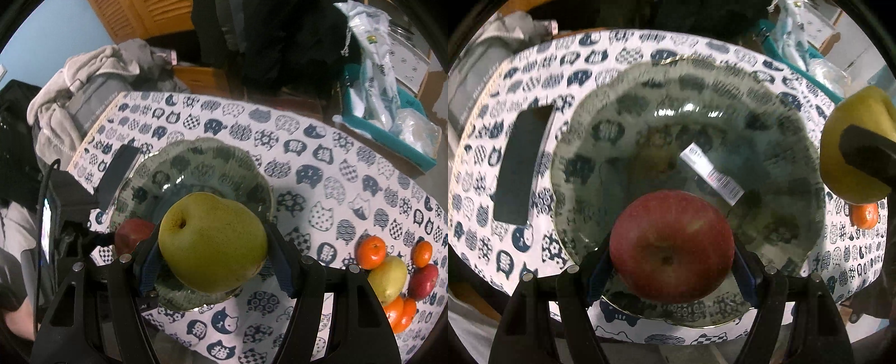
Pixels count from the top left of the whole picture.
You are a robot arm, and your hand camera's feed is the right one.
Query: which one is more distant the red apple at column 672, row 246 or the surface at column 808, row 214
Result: The surface at column 808, row 214
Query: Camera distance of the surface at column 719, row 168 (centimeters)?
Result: Roughly 17.4 centimeters
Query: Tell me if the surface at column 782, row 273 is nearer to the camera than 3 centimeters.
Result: No
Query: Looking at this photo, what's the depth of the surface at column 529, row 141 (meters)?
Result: Roughly 0.155 meters
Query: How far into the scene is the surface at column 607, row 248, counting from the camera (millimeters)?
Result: Roughly 89 millimeters
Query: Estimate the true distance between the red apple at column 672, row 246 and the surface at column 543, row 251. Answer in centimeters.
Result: Roughly 14.5 centimeters
